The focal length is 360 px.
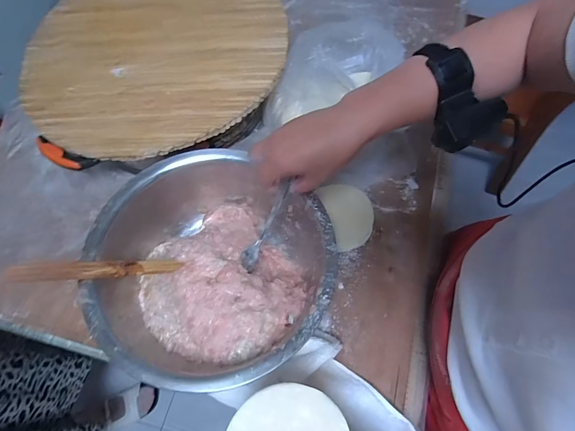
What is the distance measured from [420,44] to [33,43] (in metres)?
0.667

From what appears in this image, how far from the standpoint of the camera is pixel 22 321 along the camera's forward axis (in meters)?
0.521

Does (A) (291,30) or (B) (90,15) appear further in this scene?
(A) (291,30)

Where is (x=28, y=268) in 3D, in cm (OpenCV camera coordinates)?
(-25.0, 5.2, 36.3)

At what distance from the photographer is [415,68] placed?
1.099 feet

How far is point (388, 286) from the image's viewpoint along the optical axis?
0.489 m

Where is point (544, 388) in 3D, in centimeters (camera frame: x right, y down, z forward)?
(16.4, 11.1, 22.2)

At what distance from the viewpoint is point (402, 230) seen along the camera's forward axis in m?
0.519

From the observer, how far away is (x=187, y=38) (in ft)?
1.840

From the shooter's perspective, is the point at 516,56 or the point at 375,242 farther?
the point at 375,242

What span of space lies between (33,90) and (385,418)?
2.148 ft

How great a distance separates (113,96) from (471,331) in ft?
1.768

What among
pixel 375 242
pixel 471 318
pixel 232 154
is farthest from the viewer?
pixel 375 242

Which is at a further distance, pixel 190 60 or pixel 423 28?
pixel 423 28

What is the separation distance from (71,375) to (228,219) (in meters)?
0.696

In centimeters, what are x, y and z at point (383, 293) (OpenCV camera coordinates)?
(13.2, 10.7, 48.5)

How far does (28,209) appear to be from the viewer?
1.956 feet

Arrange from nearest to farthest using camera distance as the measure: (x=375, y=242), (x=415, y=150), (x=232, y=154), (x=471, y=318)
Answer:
1. (x=471, y=318)
2. (x=232, y=154)
3. (x=375, y=242)
4. (x=415, y=150)

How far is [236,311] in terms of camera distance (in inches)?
16.77

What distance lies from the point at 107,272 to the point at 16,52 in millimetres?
1521

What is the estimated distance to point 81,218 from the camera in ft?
1.875

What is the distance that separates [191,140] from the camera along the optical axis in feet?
1.576

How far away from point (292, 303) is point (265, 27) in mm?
412
